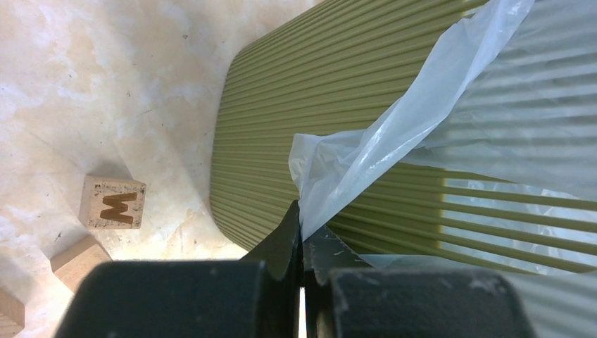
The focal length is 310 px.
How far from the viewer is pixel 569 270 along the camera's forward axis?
84 mm

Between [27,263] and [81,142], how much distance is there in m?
0.078

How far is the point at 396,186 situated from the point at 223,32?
8.42 inches

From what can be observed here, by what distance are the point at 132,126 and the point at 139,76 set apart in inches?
1.42

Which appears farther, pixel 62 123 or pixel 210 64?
pixel 210 64

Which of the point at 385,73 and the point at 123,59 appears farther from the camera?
the point at 123,59

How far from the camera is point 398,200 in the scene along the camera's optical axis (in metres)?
0.115

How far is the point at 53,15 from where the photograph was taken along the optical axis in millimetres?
182

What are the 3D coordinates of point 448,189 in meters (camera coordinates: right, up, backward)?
(0.049, -0.007, -0.103)

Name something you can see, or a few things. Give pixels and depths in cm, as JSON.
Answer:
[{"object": "olive-green plastic wastebasket", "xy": [317, 77], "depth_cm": 16.9}, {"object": "mottled beige bench", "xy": [71, 84], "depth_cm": 19.0}]

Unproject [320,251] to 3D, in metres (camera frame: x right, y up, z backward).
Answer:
(0.005, -0.023, -0.085)

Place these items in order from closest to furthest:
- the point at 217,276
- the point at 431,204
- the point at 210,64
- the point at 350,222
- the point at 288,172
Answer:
the point at 217,276 → the point at 431,204 → the point at 350,222 → the point at 288,172 → the point at 210,64

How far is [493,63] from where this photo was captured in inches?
3.91

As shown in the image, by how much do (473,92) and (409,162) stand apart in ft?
0.104

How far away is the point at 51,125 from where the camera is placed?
18.4cm

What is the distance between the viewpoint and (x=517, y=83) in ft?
0.313

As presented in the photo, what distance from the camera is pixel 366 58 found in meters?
0.142

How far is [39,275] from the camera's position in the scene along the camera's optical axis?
185mm
